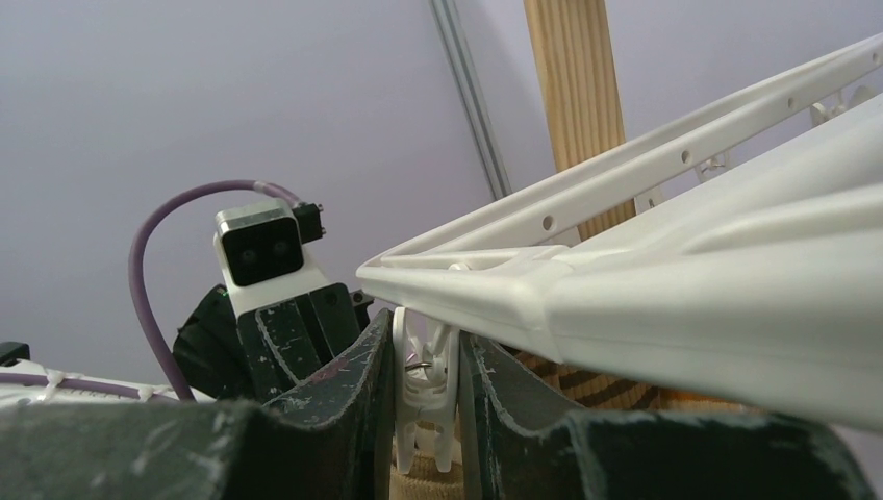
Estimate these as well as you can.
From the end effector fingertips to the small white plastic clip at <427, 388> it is 2.8 centimetres.
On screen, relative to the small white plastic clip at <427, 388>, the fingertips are higher.
